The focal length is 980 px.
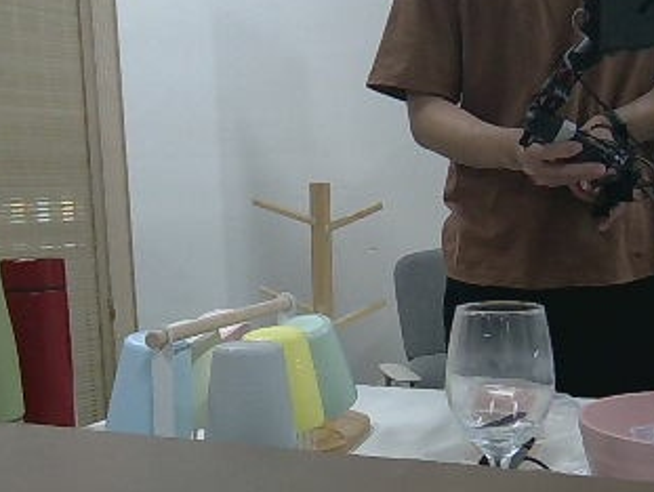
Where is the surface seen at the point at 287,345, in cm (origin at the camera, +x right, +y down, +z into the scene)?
(-3.3, 8.3, 81.2)

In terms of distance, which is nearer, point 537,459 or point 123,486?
point 123,486

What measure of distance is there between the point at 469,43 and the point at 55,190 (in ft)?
2.933

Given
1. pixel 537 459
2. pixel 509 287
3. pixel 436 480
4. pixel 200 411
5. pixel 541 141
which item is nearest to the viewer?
pixel 436 480

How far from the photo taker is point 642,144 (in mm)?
1393

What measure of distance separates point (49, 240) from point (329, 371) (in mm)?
1185

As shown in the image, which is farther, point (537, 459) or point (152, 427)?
point (537, 459)

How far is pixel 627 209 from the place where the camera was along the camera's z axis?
1.419m

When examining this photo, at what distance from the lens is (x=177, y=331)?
0.782m

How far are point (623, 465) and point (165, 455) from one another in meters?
0.326

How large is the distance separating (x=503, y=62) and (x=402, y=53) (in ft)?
0.481

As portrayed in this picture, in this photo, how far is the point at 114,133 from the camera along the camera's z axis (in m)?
2.204

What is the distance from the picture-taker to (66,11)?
195.3 centimetres

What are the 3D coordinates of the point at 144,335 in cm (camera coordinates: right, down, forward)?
(-15.4, 7.5, 81.6)

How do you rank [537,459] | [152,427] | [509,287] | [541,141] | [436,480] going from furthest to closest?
[509,287], [541,141], [537,459], [152,427], [436,480]

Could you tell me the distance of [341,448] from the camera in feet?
3.369

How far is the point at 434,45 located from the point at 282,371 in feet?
2.687

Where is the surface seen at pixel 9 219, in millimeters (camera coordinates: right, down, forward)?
(-591, -48, 1828)

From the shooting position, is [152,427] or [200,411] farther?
[200,411]

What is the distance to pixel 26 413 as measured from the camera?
0.903m

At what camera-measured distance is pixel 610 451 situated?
0.702m

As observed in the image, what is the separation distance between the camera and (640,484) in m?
0.562

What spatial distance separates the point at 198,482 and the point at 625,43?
2.552 ft
